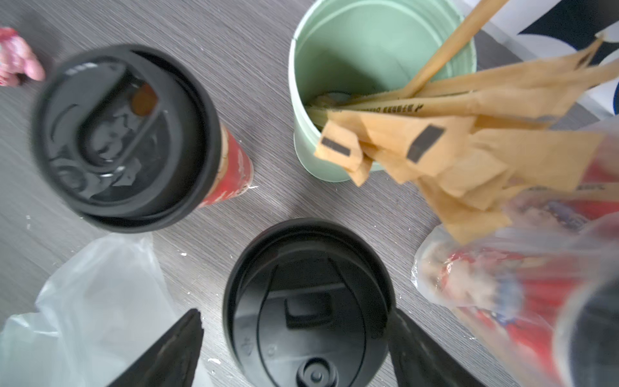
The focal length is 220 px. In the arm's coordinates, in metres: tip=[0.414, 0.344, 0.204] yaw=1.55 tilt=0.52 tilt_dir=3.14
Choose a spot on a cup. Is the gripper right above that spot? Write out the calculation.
Cup: pixel (138, 155)
Spot straight below the gripper: (299, 315)
Offset right in the image ≈ -0.074 m
Offset up in the image ≈ 0.067 m
Image right, in the arm's axes = (cos(yaw), sin(yaw)) = (cos(1.55), sin(1.55)) = (0.021, 1.000)
Image up, in the arm's axes = (-sin(yaw), cos(yaw)) = (-1.000, 0.021)
Move = offset right × image right + offset up × image up = -0.074 × (0.021, 1.000) + 0.067 × (-1.000, 0.021) = (-0.069, -0.073) m
Goal = tip + move = (0.414, 0.344) + (-0.069, -0.073) = (0.345, 0.271) m
Length of the move = √((-0.069)² + (-0.073)²) = 0.100 m
Lined up (within 0.02 m)? 0.100 ≥ 0.02, so no
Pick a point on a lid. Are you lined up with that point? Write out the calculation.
Lid: pixel (308, 299)
Spot straight below the gripper: (299, 315)
Offset right in the image ≈ 0.004 m
Offset up in the image ≈ 0.007 m
Image right, in the arm's axes = (cos(yaw), sin(yaw)) = (cos(1.55), sin(1.55)) = (0.021, 1.000)
Image up, in the arm's axes = (-sin(yaw), cos(yaw)) = (-1.000, 0.021)
Move = offset right × image right + offset up × image up = 0.004 × (0.021, 1.000) + 0.007 × (-1.000, 0.021) = (-0.007, 0.004) m
Goal = tip + move = (0.414, 0.344) + (-0.007, 0.004) = (0.407, 0.348) m
Length of the move = √((-0.007)² + 0.004²) = 0.008 m
Lined up (within 0.02 m)? 0.008 < 0.02, so yes
